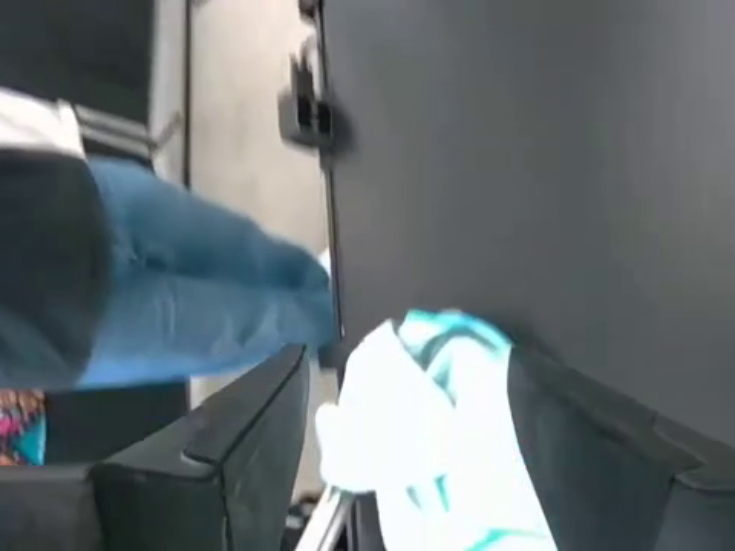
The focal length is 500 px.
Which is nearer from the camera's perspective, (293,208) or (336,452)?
(336,452)

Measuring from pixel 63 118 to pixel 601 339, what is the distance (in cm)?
245.3

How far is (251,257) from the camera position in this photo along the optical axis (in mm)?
1228

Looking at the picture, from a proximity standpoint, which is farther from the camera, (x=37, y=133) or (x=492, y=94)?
(x=37, y=133)

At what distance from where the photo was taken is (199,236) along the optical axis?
3.539ft

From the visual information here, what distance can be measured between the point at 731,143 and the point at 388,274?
9.63 inches

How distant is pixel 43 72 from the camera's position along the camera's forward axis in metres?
2.146

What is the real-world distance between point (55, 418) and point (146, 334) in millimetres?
1253

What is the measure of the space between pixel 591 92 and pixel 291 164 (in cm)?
151.8

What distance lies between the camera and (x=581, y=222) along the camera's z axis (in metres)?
0.320

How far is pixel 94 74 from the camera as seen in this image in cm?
228.7

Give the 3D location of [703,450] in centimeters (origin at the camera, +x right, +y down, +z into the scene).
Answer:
(4.3, 2.2, 6.3)

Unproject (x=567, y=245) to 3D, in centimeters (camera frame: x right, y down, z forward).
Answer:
(13.1, -2.0, 32.5)

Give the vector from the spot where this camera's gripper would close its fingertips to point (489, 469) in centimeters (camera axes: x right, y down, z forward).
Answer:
(6.6, 10.2, 20.0)

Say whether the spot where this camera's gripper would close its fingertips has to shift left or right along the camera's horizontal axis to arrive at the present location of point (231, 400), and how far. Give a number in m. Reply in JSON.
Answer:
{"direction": "left", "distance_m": 0.031}

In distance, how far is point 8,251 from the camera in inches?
26.17

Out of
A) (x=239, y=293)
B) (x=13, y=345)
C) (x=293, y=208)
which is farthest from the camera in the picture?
(x=293, y=208)

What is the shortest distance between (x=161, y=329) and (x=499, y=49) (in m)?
0.784

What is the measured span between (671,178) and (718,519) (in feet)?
0.942

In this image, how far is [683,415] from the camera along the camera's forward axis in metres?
0.274

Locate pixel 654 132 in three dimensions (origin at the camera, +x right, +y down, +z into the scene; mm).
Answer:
(173, -86, 296)

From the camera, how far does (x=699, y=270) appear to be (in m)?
0.276

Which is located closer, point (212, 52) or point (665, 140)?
point (665, 140)

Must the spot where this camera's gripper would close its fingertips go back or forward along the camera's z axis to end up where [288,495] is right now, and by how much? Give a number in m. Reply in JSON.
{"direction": "back", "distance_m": 0.023}

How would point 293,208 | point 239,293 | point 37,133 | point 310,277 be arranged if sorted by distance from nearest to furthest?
point 239,293, point 310,277, point 293,208, point 37,133

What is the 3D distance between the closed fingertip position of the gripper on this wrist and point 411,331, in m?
0.221

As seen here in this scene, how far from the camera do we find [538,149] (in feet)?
1.122
